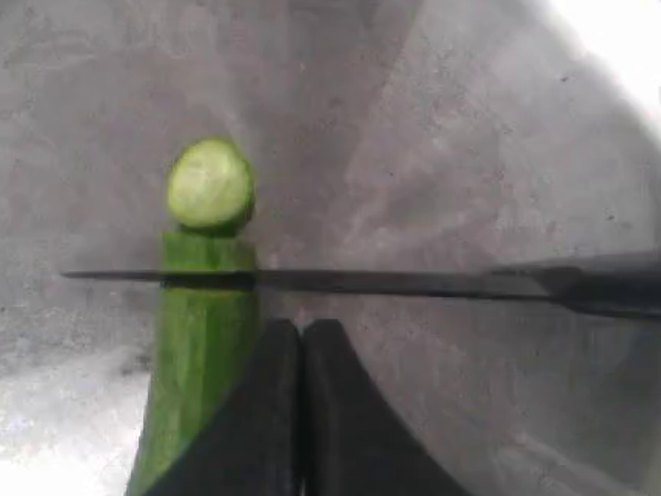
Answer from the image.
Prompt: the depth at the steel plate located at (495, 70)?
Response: 19.6 centimeters

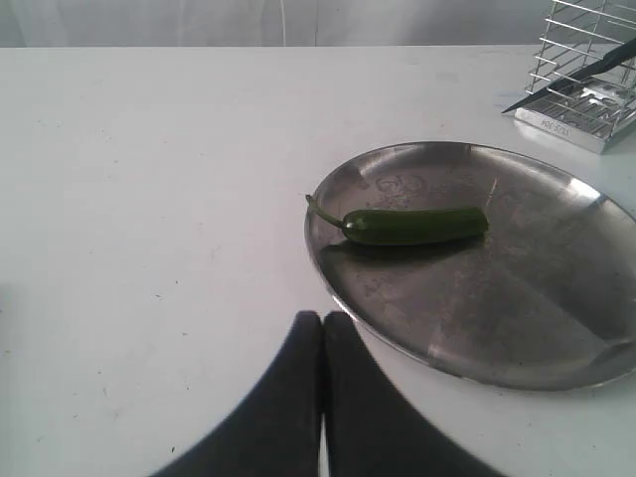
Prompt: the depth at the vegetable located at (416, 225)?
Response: 35.8 centimeters

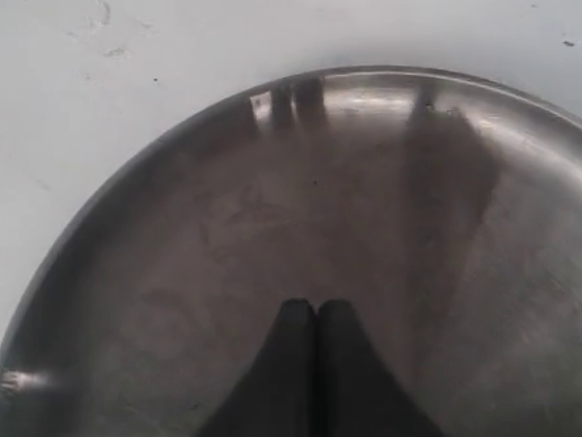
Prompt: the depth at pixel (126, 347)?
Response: 20.5 centimeters

